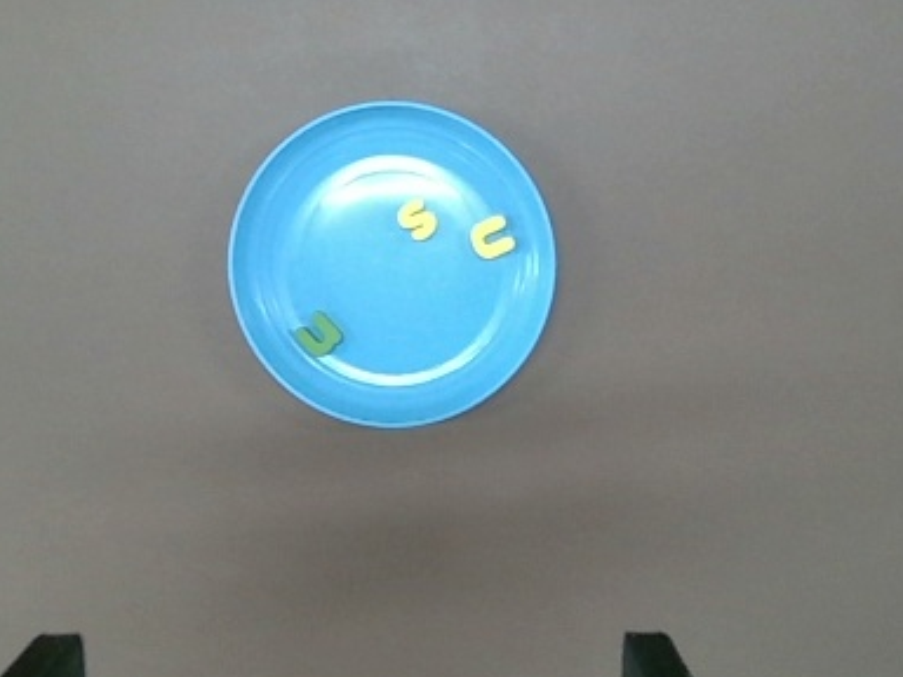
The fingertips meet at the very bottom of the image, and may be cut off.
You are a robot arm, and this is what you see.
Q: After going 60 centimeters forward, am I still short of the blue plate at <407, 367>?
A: no
